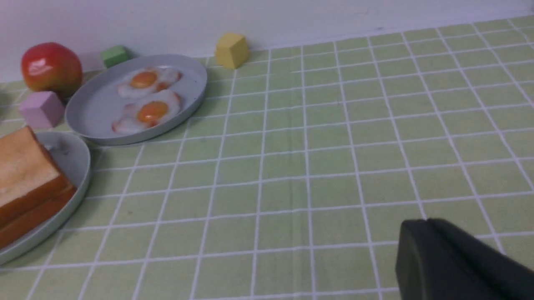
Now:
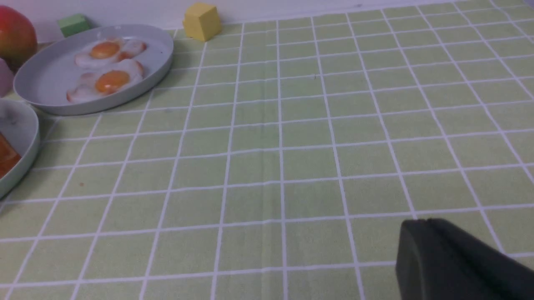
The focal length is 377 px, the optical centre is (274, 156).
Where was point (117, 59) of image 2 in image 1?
[155, 89]
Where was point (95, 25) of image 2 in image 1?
[134, 55]
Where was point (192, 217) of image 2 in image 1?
[229, 244]
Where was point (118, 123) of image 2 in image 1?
[159, 153]
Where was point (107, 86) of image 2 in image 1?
[148, 116]
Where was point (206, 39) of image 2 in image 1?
[235, 67]
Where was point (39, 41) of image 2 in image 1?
[83, 71]
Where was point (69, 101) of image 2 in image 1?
[115, 132]
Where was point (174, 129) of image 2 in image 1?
[210, 158]
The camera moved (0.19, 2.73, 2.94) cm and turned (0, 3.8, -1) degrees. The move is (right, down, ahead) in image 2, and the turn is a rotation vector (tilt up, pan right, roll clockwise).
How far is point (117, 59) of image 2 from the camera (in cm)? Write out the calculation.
In image 1: (155, 89)
Lens distortion: small
Corrected for the turn = (155, 89) rotated by (0, -3.8, 1) degrees = (128, 85)
Disparity in y = 85 − 59 = 26 px
Pixels from centre = 85 − 156 = -71 px
Depth = (focal length × move down − pixels from centre × move ahead) / disparity = (377 × 2.73 − (-71) × 2.94) / 26 = (1029.21 − (-208.74)) / 26 = 1237.95 / 26 = 47.6 cm
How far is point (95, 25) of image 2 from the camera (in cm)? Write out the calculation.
In image 1: (134, 55)
Lens distortion: small
Corrected for the turn = (134, 55) rotated by (0, -3.8, 1) degrees = (107, 50)
Disparity in y = 50 − 25 = 25 px
Pixels from centre = 50 − 156 = -106 px
Depth = (focal length × move down − pixels from centre × move ahead) / disparity = (377 × 2.73 − (-106) × 2.94) / 25 = (1029.21 − (-311.64)) / 25 = 1340.85 / 25 = 53.6 cm
